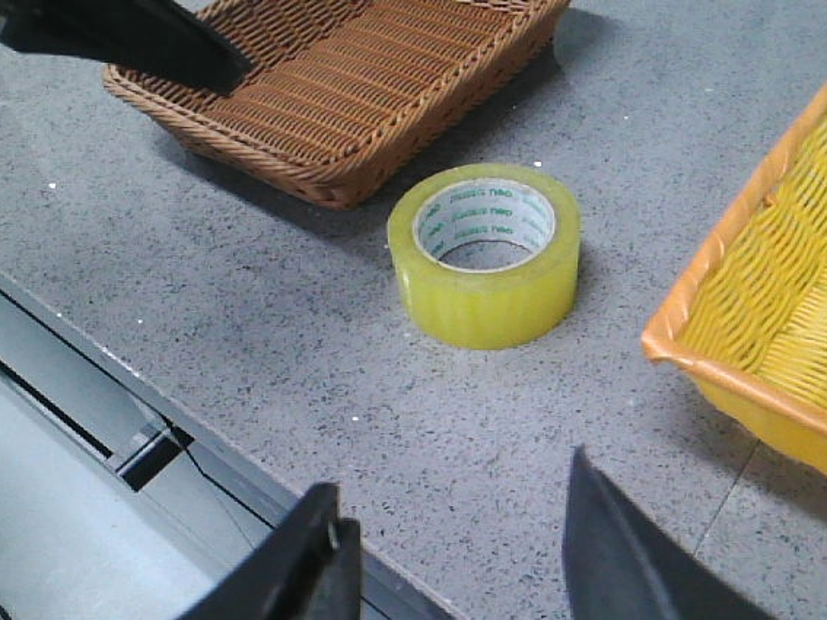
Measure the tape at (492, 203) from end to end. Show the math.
Physical size ~ 10.1 cm
Edge pixels: (393, 256), (578, 256)
Size in the image = 578 - 393 = 185 px
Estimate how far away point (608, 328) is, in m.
0.411
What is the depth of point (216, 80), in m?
0.299
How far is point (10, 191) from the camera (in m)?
0.548
